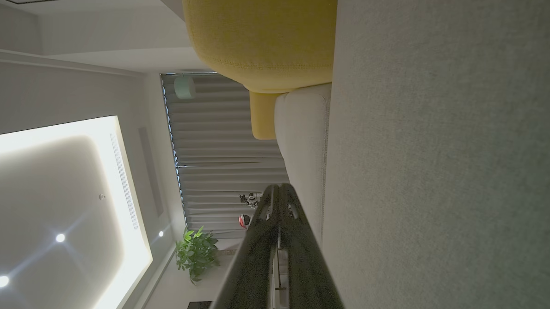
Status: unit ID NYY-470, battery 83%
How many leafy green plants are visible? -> One
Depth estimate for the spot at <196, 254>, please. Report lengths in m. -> 3.39 meters
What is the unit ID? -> NYY-470
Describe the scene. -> The photo shows a room turned on its side, with a light grey upholstered surface close to the camera and yellow cushioned pieces next to it. Long curtains, a green plant and a ceiling with a bright lit recess are in the background. Dark gripper fingers reach in from the edge of the view.
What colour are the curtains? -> Grey
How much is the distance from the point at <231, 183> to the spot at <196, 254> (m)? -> 1.32 meters
